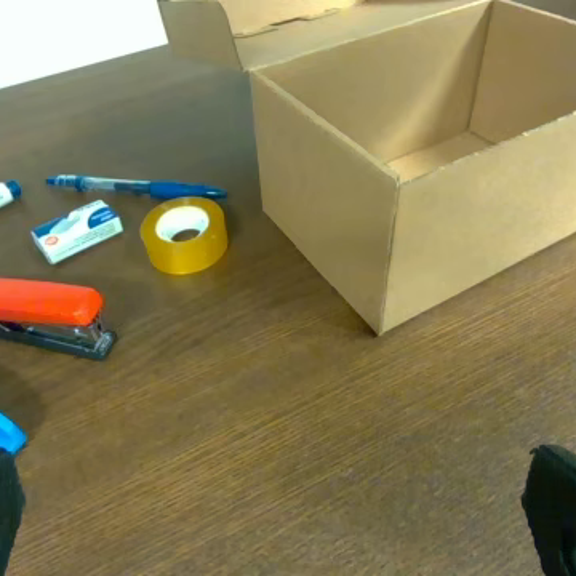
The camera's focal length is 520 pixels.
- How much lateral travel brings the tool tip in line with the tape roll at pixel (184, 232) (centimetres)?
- 6.0 centimetres left, roughly.
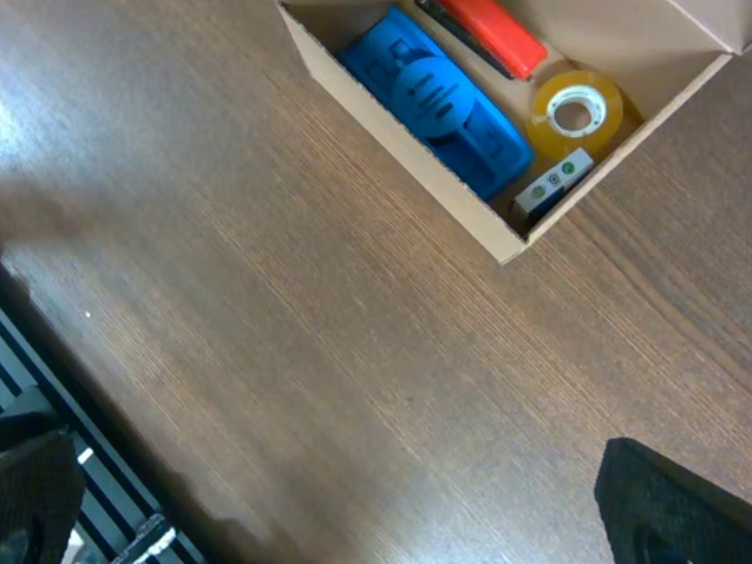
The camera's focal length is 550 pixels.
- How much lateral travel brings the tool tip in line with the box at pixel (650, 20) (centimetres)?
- 16.1 centimetres right, roughly.
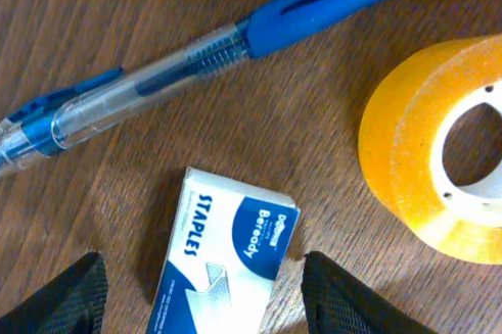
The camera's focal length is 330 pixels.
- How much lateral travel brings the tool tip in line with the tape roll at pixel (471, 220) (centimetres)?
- 6.6 centimetres right, roughly.
